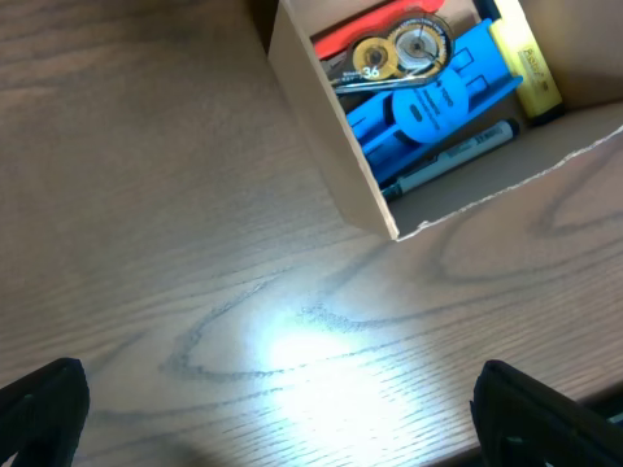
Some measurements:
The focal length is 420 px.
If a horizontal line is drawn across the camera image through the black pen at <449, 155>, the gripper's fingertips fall below it.
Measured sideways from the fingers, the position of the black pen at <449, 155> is 12cm to the right.
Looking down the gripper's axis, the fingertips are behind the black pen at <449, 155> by 22cm.
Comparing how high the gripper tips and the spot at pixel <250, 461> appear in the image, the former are higher.
